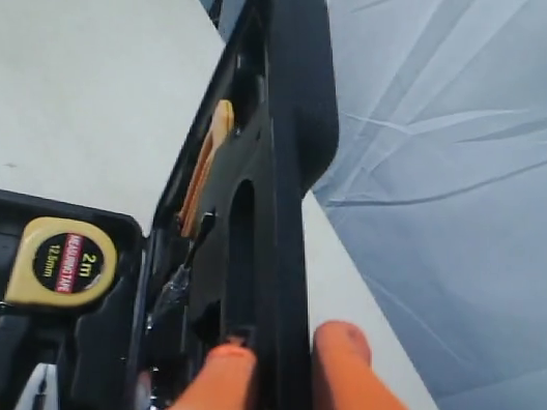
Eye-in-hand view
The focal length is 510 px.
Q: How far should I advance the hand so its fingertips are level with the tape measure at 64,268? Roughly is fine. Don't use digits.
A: eighteen centimetres
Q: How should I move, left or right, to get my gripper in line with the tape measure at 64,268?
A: left
